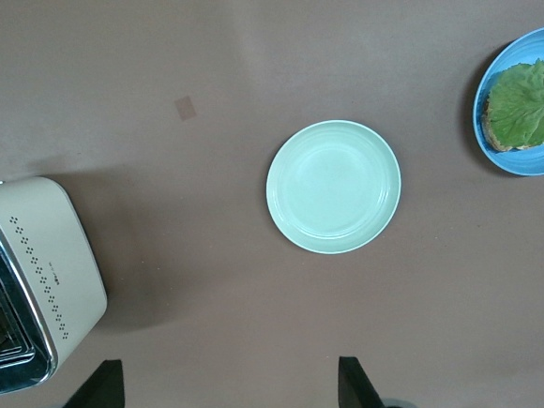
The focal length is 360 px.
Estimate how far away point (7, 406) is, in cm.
67.0
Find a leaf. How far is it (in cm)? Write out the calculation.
Position in the image: (521, 98)
Edge pixels: (520, 64), (520, 147)
Span in the image = 147 - 64 = 83 px
Real span ≈ 11.3 cm
Depth = focal length * real span / span in the image = 360 * 11.3 / 83 = 49.0 cm
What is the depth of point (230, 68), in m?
0.513
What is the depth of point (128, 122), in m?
0.534
